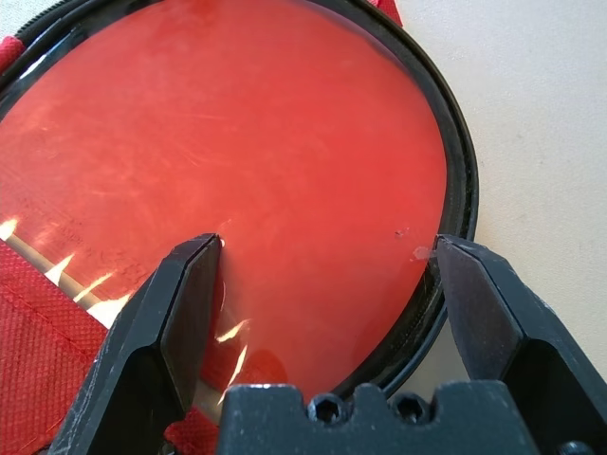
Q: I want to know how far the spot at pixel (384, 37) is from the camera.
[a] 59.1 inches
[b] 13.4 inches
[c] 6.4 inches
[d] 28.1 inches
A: c
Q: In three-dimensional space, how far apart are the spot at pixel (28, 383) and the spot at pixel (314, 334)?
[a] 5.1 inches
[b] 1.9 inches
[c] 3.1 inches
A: c
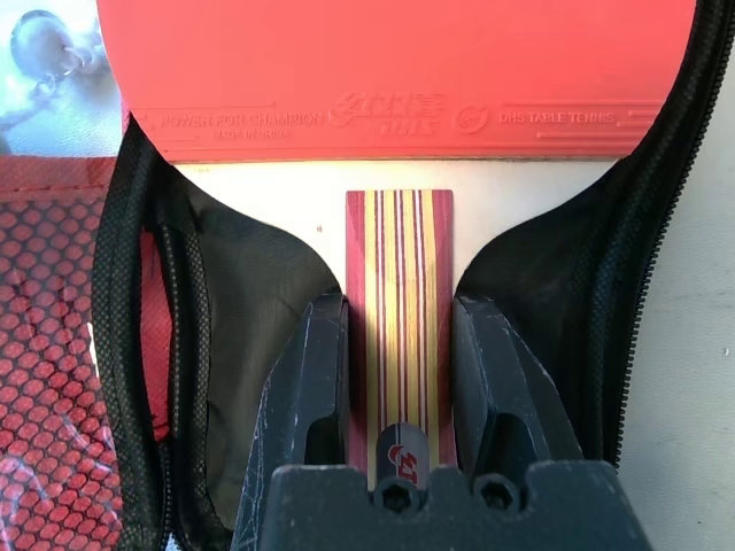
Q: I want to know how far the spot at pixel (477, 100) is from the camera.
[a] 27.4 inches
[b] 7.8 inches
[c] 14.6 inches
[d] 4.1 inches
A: d
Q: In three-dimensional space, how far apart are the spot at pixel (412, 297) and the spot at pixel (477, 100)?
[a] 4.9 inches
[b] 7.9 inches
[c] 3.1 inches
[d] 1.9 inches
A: d
